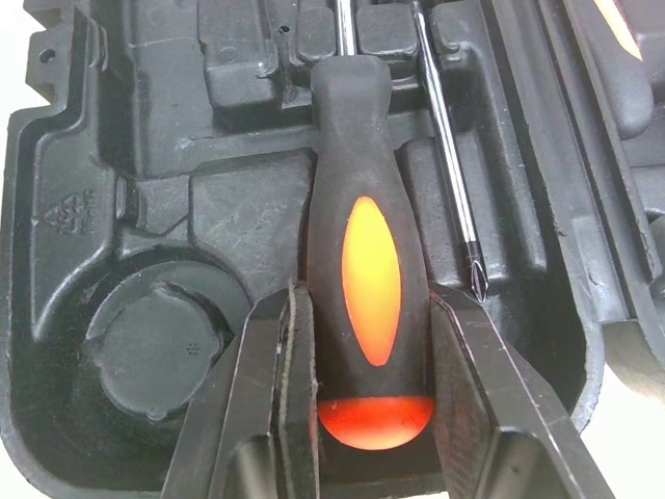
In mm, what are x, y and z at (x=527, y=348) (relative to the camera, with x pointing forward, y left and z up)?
(108, -52, -26)

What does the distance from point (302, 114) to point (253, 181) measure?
0.03 m

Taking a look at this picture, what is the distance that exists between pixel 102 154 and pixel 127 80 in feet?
0.11

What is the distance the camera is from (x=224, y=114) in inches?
5.26

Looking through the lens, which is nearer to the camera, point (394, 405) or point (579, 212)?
point (394, 405)

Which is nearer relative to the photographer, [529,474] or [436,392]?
[529,474]

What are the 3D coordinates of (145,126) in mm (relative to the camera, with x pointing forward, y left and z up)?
(144, 65, 44)

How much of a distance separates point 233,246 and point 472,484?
8.1 centimetres

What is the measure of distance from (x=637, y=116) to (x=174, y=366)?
14.3 cm

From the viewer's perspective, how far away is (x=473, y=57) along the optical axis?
0.12m

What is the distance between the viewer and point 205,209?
117 mm

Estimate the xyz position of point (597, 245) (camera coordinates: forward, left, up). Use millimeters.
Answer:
(101, -66, 2)

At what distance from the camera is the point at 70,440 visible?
0.347ft

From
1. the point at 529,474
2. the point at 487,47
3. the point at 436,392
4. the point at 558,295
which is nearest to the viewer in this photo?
the point at 529,474

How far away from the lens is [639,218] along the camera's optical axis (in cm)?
9.8

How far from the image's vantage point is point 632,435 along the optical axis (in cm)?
10.8

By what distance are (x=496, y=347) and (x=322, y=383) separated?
0.103 feet

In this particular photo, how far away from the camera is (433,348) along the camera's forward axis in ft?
0.26

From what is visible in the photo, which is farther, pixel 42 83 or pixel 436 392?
pixel 42 83

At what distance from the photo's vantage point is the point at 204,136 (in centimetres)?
14.1

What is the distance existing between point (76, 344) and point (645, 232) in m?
0.15

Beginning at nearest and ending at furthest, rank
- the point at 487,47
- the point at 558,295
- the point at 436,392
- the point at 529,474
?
1. the point at 529,474
2. the point at 436,392
3. the point at 558,295
4. the point at 487,47

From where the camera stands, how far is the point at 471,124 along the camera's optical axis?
123 mm
